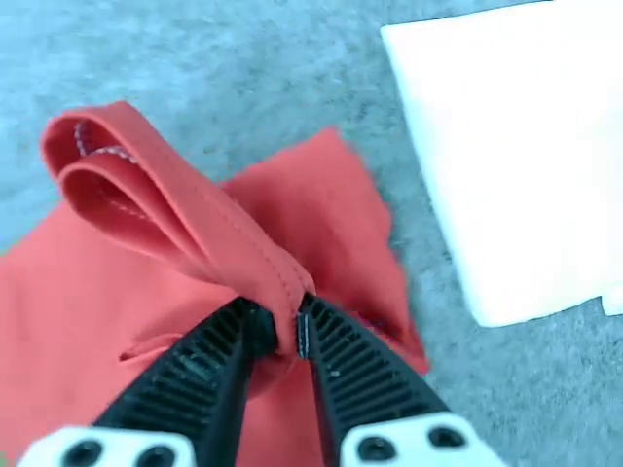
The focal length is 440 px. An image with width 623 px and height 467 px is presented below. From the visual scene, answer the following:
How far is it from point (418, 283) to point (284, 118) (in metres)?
0.10

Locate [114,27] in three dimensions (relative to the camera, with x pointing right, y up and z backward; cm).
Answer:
(-8.1, 8.8, -19.5)

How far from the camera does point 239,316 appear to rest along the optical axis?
0.380 feet

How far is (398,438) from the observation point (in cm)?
7.3

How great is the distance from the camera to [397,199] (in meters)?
0.21

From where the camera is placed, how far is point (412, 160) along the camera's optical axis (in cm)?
20.7

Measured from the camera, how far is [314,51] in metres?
0.20

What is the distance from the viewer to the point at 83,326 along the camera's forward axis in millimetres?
172

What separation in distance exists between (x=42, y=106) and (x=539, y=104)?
0.21 m

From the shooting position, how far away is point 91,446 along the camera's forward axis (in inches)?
2.85

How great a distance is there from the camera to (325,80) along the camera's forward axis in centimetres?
20.4

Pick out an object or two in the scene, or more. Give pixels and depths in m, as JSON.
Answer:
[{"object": "red shirt", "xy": [117, 292], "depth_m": 0.173}]

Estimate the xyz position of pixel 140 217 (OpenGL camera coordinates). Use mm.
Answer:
(-49, 3, -137)

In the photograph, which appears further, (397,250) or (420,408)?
(397,250)

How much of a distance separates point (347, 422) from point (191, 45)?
0.18 metres

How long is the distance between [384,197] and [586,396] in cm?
13.9

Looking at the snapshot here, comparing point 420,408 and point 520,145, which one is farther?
point 520,145

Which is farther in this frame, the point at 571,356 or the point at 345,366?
the point at 571,356
